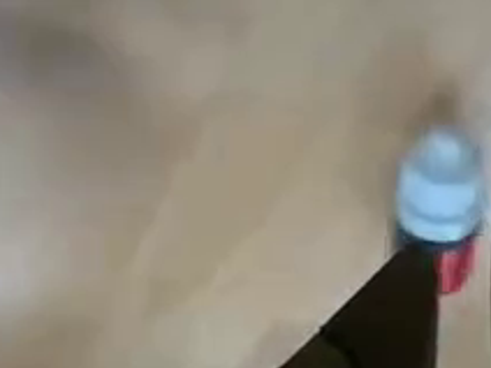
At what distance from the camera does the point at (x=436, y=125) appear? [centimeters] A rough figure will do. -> 15 cm
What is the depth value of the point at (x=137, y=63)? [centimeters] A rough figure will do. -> 13 cm
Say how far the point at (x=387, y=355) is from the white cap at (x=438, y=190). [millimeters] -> 82 mm
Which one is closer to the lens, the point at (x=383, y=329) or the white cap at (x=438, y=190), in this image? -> the point at (x=383, y=329)
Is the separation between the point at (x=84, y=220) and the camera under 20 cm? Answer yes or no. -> yes
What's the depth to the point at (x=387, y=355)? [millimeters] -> 68 mm
